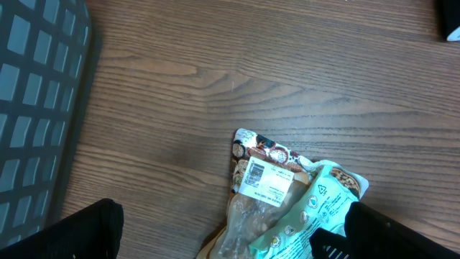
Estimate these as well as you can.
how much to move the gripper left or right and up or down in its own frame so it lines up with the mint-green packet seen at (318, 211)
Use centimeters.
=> You'd move 8.6 cm right and 9.9 cm down.
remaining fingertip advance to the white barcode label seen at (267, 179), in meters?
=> 0.123 m or so.
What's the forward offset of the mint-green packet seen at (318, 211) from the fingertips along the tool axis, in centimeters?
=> It's 9.7 cm.
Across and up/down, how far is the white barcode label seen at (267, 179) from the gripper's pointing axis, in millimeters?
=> Move 38 mm right and 79 mm down.
